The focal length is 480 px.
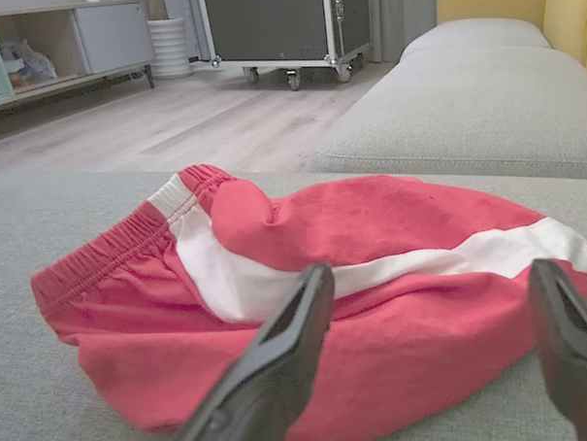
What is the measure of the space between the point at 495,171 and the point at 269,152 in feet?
4.317

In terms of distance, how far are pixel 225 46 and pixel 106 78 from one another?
3.379ft

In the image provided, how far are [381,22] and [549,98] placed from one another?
309.5cm

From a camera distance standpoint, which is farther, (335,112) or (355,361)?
(335,112)

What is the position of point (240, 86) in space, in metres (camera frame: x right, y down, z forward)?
(-0.298, -0.790, 3.051)

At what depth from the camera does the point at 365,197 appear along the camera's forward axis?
0.262 metres

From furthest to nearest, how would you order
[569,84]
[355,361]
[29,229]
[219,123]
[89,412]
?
[219,123] → [569,84] → [29,229] → [89,412] → [355,361]

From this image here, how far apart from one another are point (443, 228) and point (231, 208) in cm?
11.0

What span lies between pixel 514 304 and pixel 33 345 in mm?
263

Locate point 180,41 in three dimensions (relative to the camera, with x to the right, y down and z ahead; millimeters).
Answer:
(-698, -1157, 3425)

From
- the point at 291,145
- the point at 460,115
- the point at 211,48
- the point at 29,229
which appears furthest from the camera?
the point at 211,48

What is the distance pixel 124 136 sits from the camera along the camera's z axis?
2.263 metres

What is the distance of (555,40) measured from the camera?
188.0 cm

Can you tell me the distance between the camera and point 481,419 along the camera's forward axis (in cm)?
19.9

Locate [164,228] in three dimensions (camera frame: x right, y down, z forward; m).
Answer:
(-0.062, 0.004, 0.262)

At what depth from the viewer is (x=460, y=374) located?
196mm

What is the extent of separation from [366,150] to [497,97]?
276 mm

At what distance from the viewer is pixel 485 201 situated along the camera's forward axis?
10.50 inches

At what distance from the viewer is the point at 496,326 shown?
192 mm

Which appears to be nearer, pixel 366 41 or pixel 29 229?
pixel 29 229

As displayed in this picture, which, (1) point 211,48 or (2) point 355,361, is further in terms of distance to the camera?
(1) point 211,48

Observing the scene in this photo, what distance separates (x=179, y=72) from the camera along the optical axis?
11.510 ft

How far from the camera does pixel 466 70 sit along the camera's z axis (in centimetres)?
101.8
